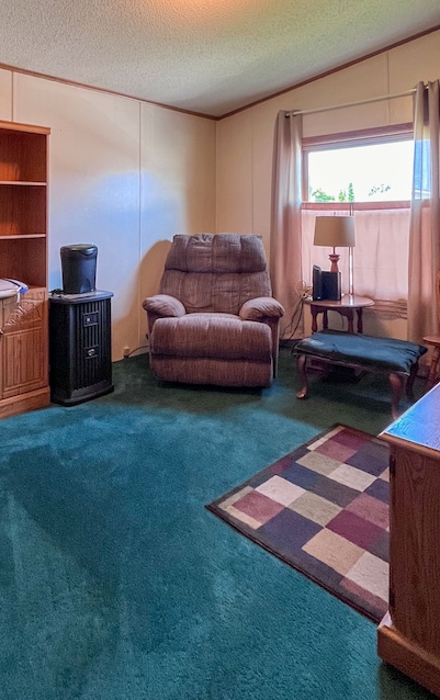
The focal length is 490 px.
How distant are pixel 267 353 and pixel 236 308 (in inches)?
32.8

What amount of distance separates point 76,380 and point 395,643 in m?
2.48

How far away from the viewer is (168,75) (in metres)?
3.90

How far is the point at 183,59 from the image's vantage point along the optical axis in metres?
3.67

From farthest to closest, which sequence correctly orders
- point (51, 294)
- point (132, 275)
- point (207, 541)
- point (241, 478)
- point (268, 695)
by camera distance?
point (132, 275)
point (51, 294)
point (241, 478)
point (207, 541)
point (268, 695)

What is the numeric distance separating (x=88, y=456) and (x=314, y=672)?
5.07 feet

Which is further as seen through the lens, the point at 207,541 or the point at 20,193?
the point at 20,193

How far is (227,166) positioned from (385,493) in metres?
3.86

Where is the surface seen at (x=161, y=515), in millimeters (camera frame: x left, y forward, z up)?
(249, 1998, -697)

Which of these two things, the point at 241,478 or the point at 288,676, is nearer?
the point at 288,676

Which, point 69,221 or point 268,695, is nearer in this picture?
point 268,695

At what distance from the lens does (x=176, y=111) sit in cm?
468

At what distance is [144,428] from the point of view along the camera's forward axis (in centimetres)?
289

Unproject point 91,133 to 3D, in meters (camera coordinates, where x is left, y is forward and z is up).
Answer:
(1.03, 3.90, 1.71)

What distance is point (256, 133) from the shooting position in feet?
15.9

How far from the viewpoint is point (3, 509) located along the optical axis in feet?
6.43

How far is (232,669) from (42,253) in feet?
9.05

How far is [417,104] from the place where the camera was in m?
3.82

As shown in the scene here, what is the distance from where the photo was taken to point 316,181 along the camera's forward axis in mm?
4591

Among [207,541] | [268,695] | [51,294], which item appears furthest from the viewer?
[51,294]

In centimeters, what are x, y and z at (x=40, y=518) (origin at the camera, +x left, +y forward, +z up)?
(75, 192, -70)

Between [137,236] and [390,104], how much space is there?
225 centimetres

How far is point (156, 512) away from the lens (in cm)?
201
